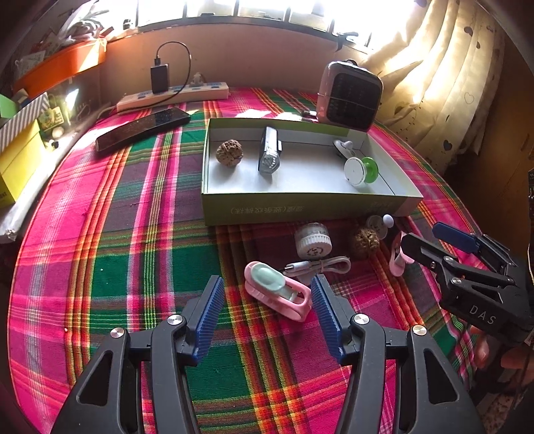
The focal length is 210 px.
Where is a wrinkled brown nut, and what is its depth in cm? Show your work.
Location: (229, 154)
Edge pixels: (220, 163), (240, 143)
Size in pixels = sqrt((240 - 220)^2 + (163 - 143)^2) = 28 px
Real size: about 2.8 cm
Distance = focal length * real size / size in pixels = 210 * 2.8 / 28 = 21.0 cm
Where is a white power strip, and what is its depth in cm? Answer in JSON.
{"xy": [208, 91], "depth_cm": 34.6}
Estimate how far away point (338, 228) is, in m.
0.18
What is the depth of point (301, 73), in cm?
46.6
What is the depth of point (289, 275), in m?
0.14
